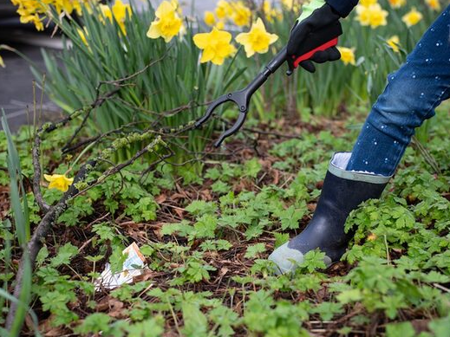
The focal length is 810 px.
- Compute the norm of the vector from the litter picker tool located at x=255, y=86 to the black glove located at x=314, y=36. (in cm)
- 15.1 cm
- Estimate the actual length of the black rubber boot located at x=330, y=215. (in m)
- 0.256 m
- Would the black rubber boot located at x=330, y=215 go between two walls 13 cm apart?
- Yep
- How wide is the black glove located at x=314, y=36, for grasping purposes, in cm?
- 10.6 cm
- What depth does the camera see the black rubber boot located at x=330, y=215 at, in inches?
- 64.3 in
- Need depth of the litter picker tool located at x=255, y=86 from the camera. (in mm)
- 1625 mm
